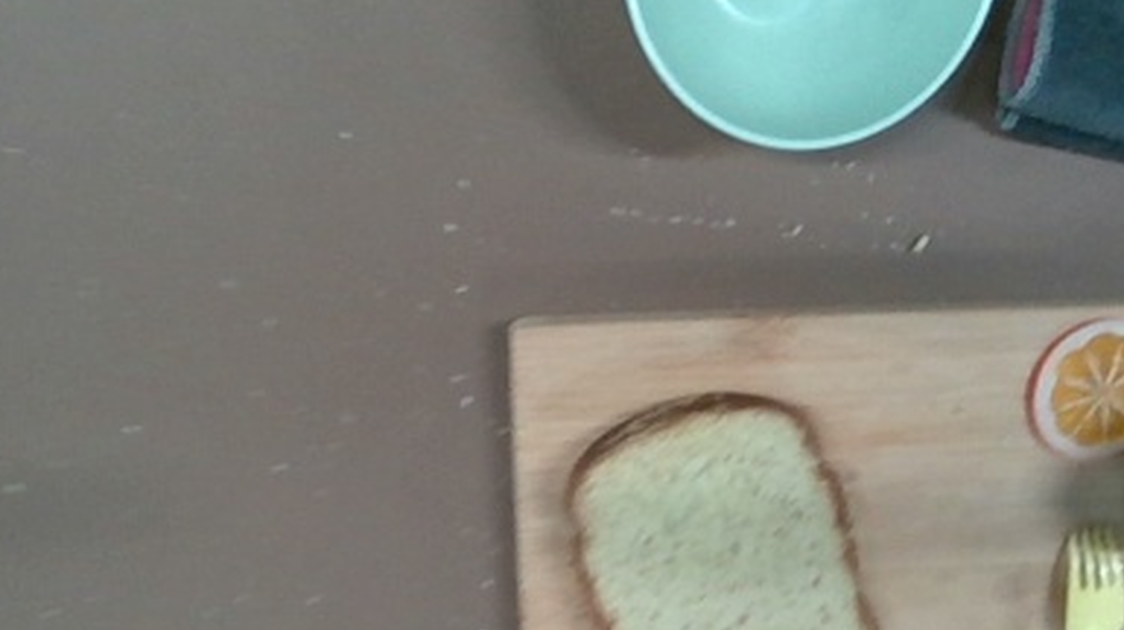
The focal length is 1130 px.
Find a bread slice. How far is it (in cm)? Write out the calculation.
Pixel: (716, 546)
Opposite edges: (589, 600), (844, 515)
Size in pixels = sqrt((844 - 589)**2 + (600 - 515)**2) = 269 px
Physical size ~ 10.6 cm
Depth = focal length * physical size / size in pixels = 1130 * 10.6 / 269 = 44.5 cm
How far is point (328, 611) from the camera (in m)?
0.478
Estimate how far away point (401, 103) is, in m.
0.405
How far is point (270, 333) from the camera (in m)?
0.433
